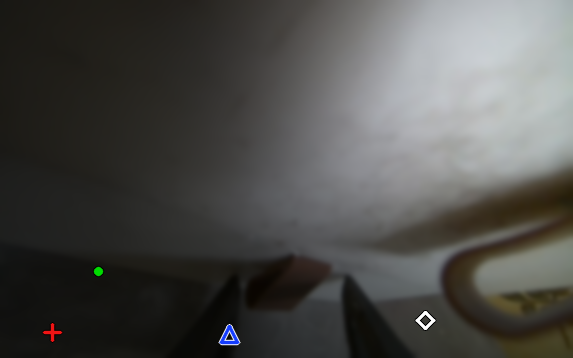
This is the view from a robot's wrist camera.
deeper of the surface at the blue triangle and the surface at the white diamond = surface at the white diamond
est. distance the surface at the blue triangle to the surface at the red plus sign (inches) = 2.3
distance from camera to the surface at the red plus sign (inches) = 2.7
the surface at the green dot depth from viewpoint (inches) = 3.2
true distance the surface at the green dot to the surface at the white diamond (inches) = 11.6
